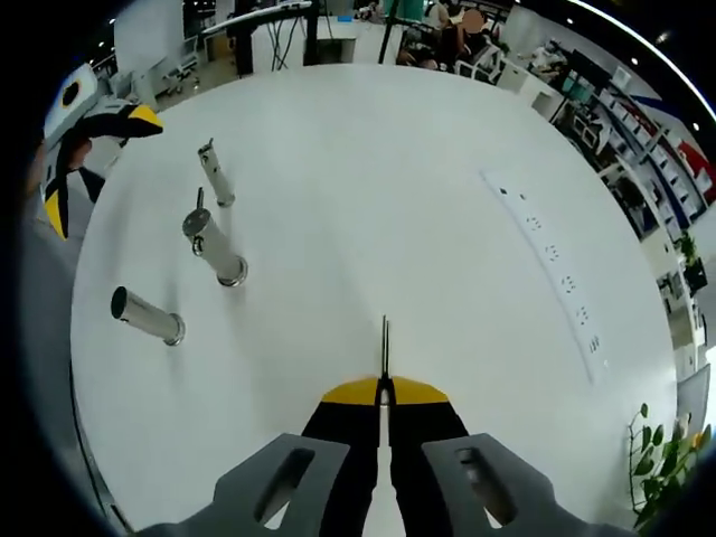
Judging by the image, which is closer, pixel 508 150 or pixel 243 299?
pixel 243 299

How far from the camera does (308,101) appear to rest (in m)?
0.276

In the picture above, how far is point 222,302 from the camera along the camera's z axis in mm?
144

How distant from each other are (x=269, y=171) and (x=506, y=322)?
257 millimetres

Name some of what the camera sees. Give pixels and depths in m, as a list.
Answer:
- thin cotter pin (386, 348): 0.150 m

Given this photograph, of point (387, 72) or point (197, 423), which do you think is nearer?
point (197, 423)

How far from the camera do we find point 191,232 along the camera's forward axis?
0.104 meters

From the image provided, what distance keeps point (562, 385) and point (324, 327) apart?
22.2 cm

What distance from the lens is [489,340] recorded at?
0.533ft

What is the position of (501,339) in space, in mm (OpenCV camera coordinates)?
(102, 53, 164)

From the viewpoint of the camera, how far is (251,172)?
198 mm

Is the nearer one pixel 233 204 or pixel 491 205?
pixel 233 204

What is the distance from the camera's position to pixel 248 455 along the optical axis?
0.102m

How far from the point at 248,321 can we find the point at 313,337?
4.7 centimetres

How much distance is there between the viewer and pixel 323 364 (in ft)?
0.458

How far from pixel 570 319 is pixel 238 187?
0.362m

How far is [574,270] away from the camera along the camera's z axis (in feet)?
0.707

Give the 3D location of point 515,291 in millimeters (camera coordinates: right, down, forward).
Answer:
(127, 17, 186)
